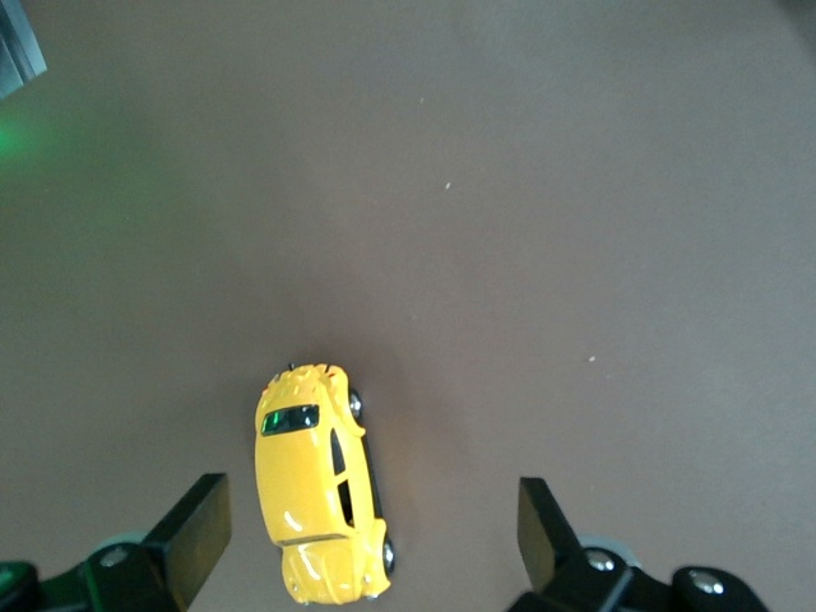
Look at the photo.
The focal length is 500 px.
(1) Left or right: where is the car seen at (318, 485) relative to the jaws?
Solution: Left for the car seen at (318, 485).
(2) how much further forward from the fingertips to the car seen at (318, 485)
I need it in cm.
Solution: Approx. 3.5 cm.
